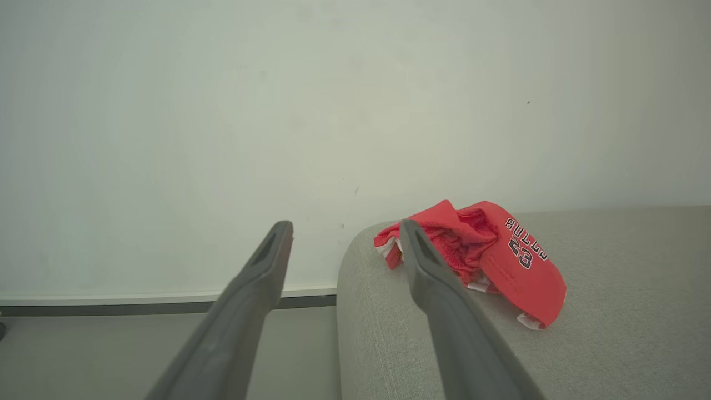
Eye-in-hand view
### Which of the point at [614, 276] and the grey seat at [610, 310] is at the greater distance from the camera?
the point at [614, 276]

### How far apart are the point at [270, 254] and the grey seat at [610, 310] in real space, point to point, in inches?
about 14.4 inches

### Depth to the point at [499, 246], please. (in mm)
about 287 millimeters

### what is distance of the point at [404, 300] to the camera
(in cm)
about 32.6 centimeters

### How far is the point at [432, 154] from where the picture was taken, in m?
about 0.598 meters

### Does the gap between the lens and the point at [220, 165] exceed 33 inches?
no

